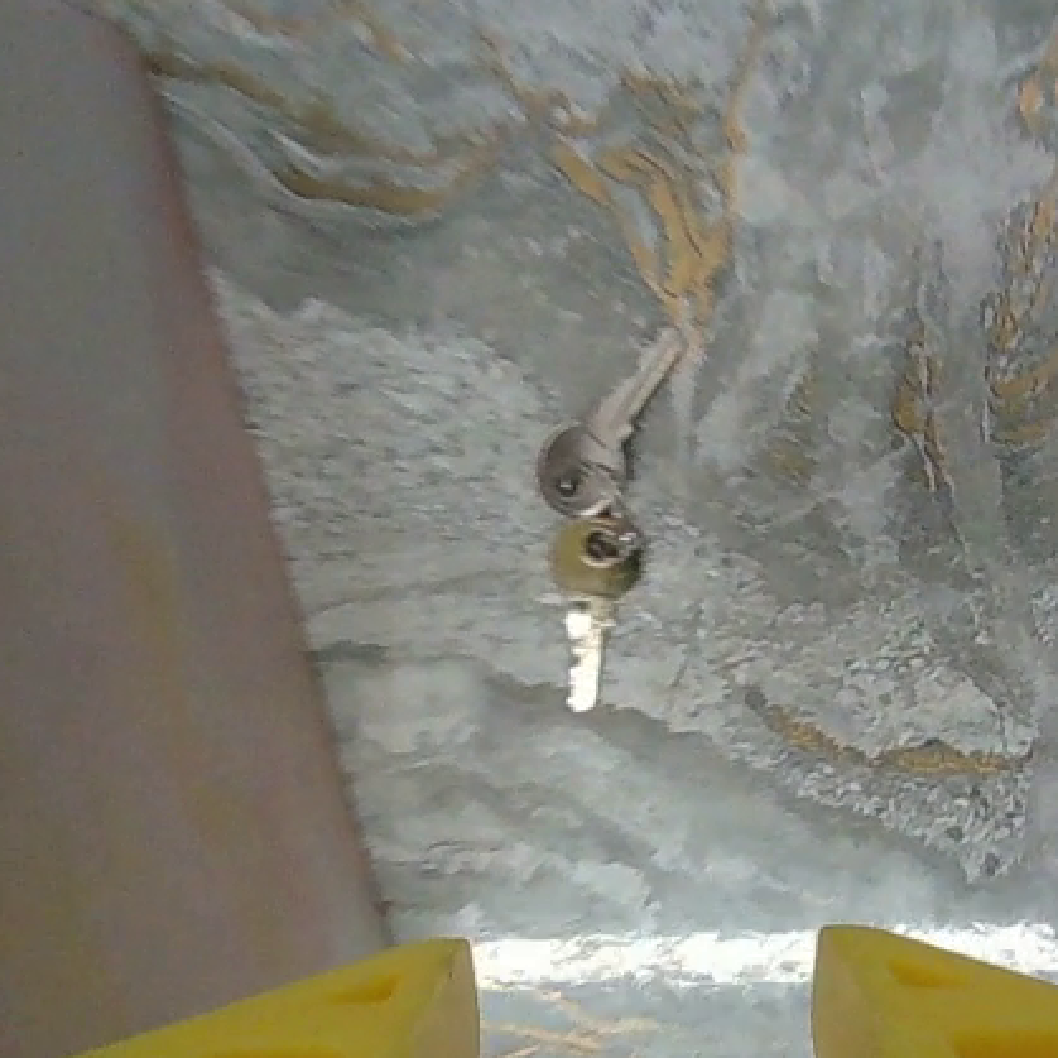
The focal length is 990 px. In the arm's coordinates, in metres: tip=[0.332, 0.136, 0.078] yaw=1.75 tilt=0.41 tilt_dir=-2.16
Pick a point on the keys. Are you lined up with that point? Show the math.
Keys: at (587, 541)
Spot straight below the gripper: (759, 781)
Offset right in the picture ≈ -0.025 m
Offset up in the picture ≈ 0.036 m
Picture right, in the arm's axes = (cos(yaw), sin(yaw)) = (cos(1.75), sin(1.75)) = (-0.178, 0.984)
Picture up, in the arm's axes = (-sin(yaw), cos(yaw)) = (-0.984, -0.178)
Move = offset right × picture right + offset up × picture up = -0.025 × (-0.178, 0.984) + 0.036 × (-0.984, -0.178) = (-0.031, -0.031) m
Target = tip + move = (0.332, 0.136) + (-0.031, -0.031) = (0.301, 0.105) m
Length of the move = √((-0.031)² + (-0.031)²) = 0.044 m
Lined up (within 0.02 m)? 0.044 ≥ 0.02, so no
